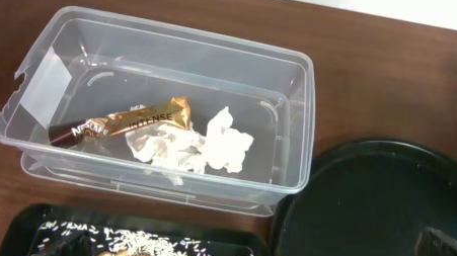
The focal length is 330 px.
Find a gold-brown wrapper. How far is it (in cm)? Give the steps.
Pixel: (171, 113)
Opposite edges: (48, 133), (189, 112)
Span in pixels = √((189 - 48)² + (133 - 112)²) = 143 px
Physical span ≈ 16.5 cm
Distance = focal length × physical span / span in pixels = 330 × 16.5 / 143 = 38.1 cm
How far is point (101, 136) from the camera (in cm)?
39.6
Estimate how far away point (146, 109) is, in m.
0.417
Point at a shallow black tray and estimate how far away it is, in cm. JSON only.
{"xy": [230, 245], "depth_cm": 39.4}
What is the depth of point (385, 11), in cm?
63.4
